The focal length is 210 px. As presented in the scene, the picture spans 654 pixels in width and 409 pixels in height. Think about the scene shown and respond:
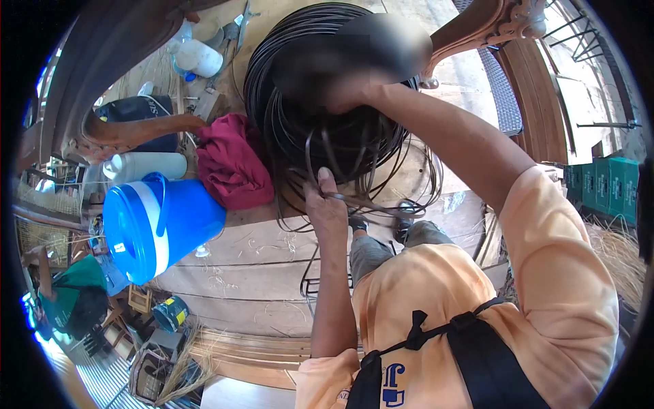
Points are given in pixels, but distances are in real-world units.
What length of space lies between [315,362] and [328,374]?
5.6 centimetres

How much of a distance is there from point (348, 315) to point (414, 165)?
30.2cm

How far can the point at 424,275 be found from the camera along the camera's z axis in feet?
1.050

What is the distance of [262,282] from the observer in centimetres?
137.1

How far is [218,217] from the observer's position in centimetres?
42.7

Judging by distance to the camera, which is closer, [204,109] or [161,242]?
[161,242]

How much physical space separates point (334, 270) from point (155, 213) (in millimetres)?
295

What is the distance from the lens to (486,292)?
266mm

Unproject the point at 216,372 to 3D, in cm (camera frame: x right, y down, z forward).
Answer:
(-108.5, 150.7, 127.3)

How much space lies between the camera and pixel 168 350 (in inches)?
48.47

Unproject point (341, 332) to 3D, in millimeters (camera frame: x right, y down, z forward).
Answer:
(14, 197, 300)

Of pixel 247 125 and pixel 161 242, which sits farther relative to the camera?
pixel 247 125

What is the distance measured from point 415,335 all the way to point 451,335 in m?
0.057

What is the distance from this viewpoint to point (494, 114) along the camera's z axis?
1.094 ft

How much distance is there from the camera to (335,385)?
0.741ft

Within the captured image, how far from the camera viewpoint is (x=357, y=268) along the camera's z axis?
68.9cm

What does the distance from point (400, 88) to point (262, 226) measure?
46.01 inches

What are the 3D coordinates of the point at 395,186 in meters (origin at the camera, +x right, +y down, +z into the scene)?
(0.120, -0.047, 0.393)

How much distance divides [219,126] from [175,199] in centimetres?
15.5

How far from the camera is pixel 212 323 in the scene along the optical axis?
1.516m
